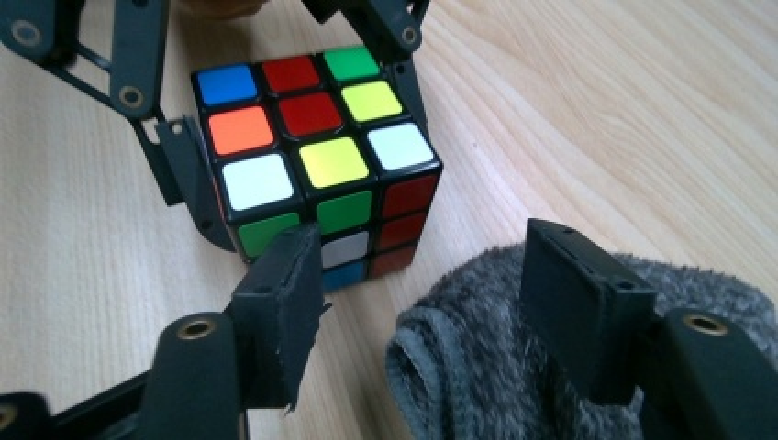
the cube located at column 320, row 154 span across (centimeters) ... 5.8
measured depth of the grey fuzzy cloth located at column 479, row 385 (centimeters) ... 10.3
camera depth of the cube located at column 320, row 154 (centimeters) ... 10.5
